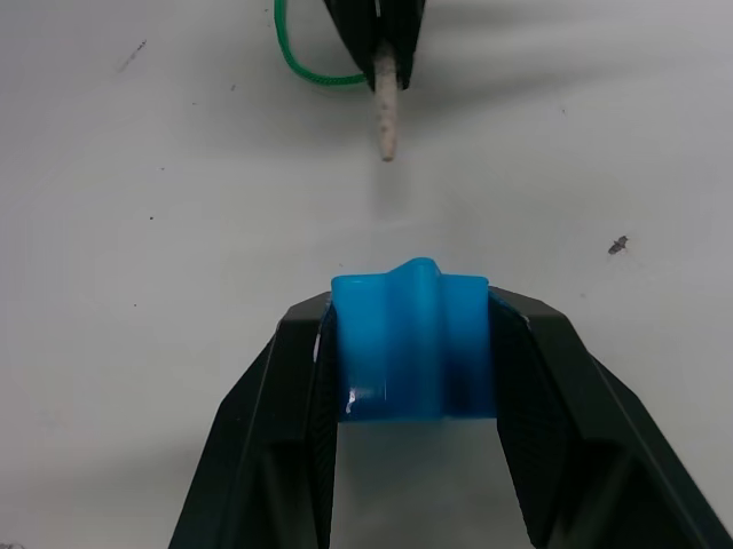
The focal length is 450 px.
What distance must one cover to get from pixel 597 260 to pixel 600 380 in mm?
61

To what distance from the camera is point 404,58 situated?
10.8cm

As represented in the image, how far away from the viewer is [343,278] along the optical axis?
0.09 m

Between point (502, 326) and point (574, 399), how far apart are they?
0.02 m

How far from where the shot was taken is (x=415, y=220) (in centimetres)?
11.7

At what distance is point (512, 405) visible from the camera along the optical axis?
74mm

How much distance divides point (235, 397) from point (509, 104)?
0.11 m

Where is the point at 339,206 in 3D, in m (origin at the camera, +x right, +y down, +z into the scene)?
(-0.007, -0.017, 0.118)

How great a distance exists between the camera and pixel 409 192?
0.12 m

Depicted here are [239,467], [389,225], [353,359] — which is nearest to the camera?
[239,467]

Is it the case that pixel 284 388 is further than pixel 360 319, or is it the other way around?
pixel 360 319

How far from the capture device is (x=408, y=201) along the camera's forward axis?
0.390 ft

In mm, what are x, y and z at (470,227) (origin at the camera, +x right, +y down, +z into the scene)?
(27, -12, 117)

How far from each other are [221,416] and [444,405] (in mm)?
38

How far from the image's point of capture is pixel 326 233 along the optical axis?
0.381 ft

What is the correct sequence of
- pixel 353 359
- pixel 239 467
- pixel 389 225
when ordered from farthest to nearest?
pixel 389 225
pixel 353 359
pixel 239 467

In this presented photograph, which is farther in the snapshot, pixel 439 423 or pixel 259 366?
pixel 439 423

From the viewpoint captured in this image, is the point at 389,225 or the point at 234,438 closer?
the point at 234,438

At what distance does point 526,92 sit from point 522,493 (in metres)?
0.11

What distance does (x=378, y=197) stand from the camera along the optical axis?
4.69 inches

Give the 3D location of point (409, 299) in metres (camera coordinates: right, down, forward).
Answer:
(0.008, 0.005, 0.083)

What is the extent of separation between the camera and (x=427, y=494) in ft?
0.28
